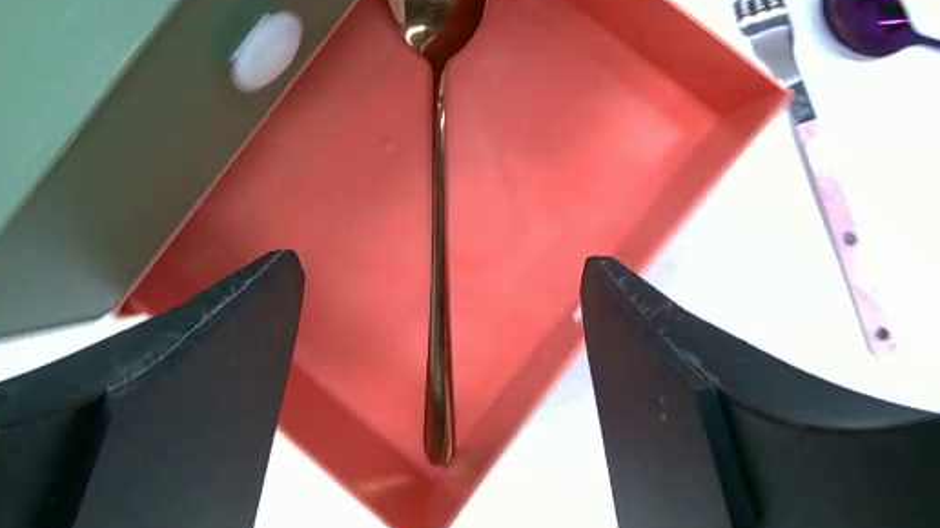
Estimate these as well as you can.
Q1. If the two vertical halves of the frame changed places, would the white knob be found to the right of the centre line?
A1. yes

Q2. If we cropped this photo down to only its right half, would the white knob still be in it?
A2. no

